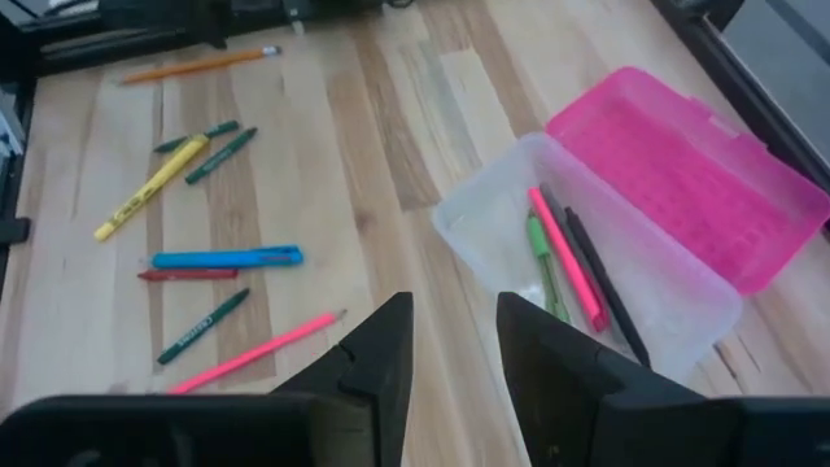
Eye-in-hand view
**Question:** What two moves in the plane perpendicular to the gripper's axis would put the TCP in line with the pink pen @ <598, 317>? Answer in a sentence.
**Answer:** To line the gripper up with the pink pen @ <598, 317> in its own frame, it should move 13.3 centimeters right and 11.8 centimeters down.

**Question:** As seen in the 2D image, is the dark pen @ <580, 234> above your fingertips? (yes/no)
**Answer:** Yes.

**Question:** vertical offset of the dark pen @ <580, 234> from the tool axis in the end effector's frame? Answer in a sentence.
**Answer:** For the arm to point straight at the dark pen @ <580, 234>, its up/down shift in the end effector's frame is 6.9 centimeters down.

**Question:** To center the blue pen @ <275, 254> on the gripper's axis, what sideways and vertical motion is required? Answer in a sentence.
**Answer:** The in-plane displacement from the gripper axis to the blue pen @ <275, 254> amounts to 13.3 centimeters left and 8.8 centimeters down.

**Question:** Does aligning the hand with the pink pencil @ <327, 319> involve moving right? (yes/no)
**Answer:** no

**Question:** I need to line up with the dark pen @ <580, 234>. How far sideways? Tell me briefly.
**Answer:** Maybe 13.1 centimeters right.

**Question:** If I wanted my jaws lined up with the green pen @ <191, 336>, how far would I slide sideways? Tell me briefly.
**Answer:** 19.5 centimeters left, more or less.

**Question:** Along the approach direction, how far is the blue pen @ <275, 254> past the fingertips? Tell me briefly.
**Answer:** About 24.3 centimeters.

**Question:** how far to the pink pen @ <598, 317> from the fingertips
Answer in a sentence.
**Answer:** The fingertips are 26.0 centimeters from the pink pen @ <598, 317>.

